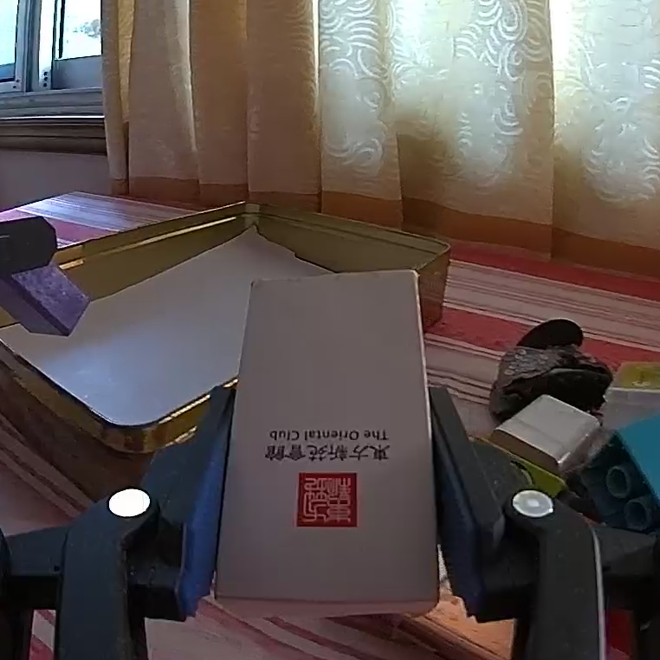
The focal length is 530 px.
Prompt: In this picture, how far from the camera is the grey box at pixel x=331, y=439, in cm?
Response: 9.8

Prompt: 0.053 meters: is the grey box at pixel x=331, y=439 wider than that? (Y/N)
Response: N

